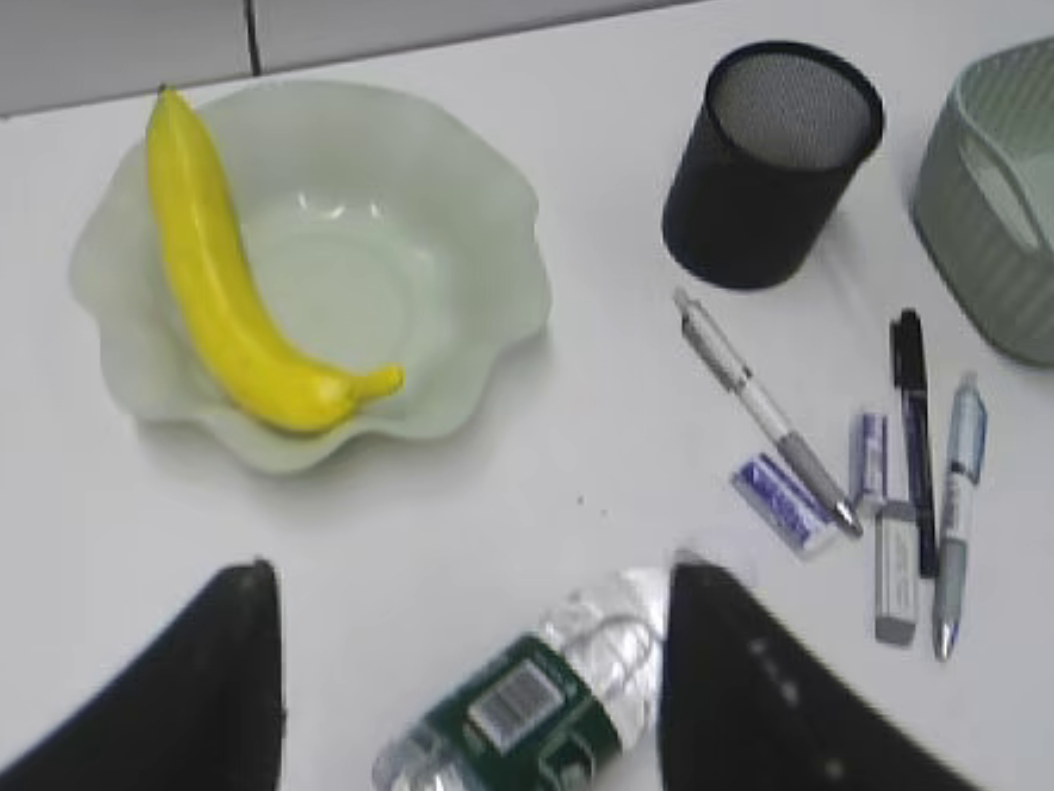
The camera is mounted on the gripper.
(1) Estimate the real-world distance between the pen holder at [773, 165] and the plate at [482, 318]. Answer in cm. No need to be exact.
Solution: 15 centimetres
(2) What is the maximum extent of the pen holder? Answer in cm. No need to be exact.
Solution: 12 centimetres
(3) Edge to edge, how wide is the pen holder? Answer in cm. No need to be exact.
Solution: 7 centimetres
